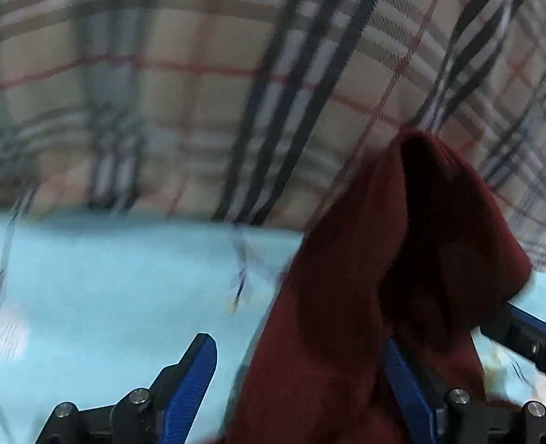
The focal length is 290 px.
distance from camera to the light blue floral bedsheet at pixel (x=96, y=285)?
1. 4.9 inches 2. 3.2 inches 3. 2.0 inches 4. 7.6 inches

1

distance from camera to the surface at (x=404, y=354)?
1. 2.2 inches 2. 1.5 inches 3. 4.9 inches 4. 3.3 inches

4

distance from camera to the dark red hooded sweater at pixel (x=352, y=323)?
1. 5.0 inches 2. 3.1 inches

1

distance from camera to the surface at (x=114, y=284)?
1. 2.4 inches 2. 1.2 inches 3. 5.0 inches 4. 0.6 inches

3

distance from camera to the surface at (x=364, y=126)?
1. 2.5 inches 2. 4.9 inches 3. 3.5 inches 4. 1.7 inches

2

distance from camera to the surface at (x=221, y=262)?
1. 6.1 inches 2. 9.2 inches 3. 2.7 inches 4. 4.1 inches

1

